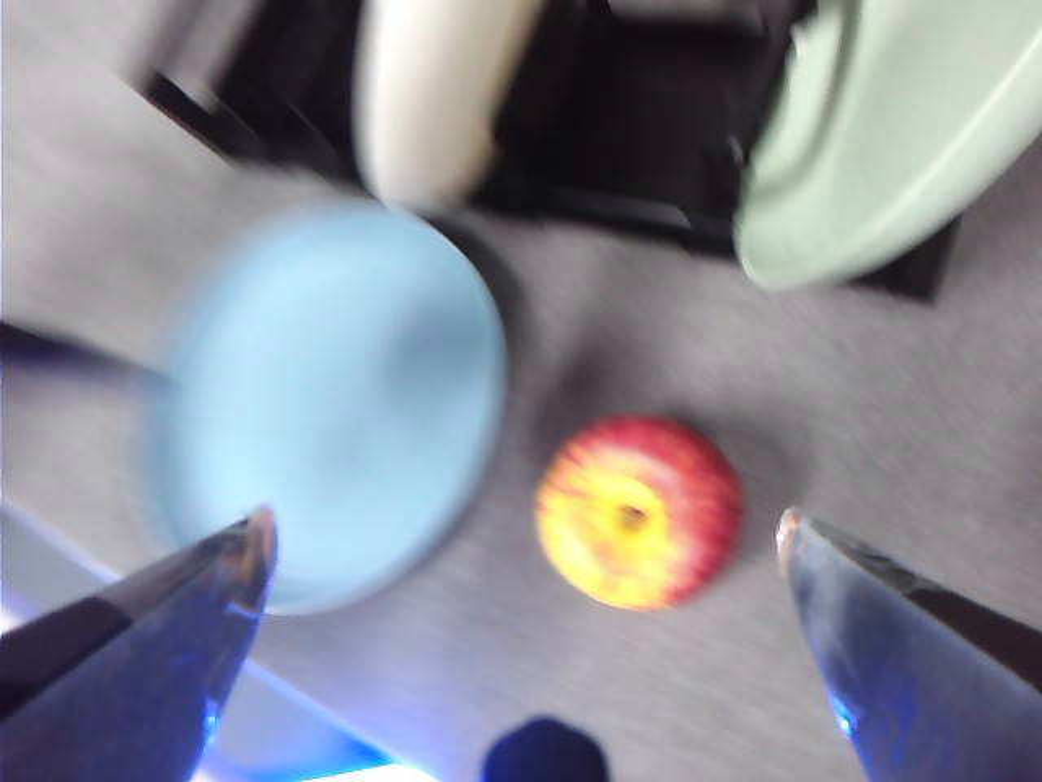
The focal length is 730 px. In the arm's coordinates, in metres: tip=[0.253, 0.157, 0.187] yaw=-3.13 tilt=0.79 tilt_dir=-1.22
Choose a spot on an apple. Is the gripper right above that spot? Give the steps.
Apple: at (639, 500)
Spot straight below the gripper: (647, 594)
Offset right in the picture ≈ 0.000 m
Offset up in the picture ≈ 0.029 m
Picture right, in the arm's axes = (cos(yaw), sin(yaw)) = (cos(-3.13), sin(-3.13)) = (-1.000, -0.012)
Picture up, in the arm's axes = (-sin(yaw), cos(yaw)) = (0.012, -1.000)
Move = offset right · picture right + offset up · picture up = 0.000 · (-1.000, -0.012) + 0.029 · (0.012, -1.000) = (0.000, -0.029) m
Goal = tip + move = (0.253, 0.157) + (0.000, -0.029) = (0.253, 0.128) m
Distance to move = √(0.000² + (-0.029)²) = 0.029 m
Lined up (within 0.02 m)? 0.029 ≥ 0.02, so no
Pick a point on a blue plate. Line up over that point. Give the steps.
Blue plate: at (334, 398)
Spot straight below the gripper: (647, 594)
Offset right in the picture ≈ -0.161 m
Offset up in the picture ≈ 0.103 m
Picture right, in the arm's axes = (cos(yaw), sin(yaw)) = (cos(-3.13), sin(-3.13)) = (-1.000, -0.012)
Picture up, in the arm's axes = (-sin(yaw), cos(yaw)) = (0.012, -1.000)
Move = offset right · picture right + offset up · picture up = -0.161 · (-1.000, -0.012) + 0.103 · (0.012, -1.000) = (0.162, -0.101) m
Goal = tip + move = (0.253, 0.157) + (0.162, -0.101) = (0.415, 0.056) m
Distance to move = √(0.162² + (-0.101)²) = 0.191 m
Lined up to begin with (within 0.02 m)? 0.191 ≥ 0.02, so no
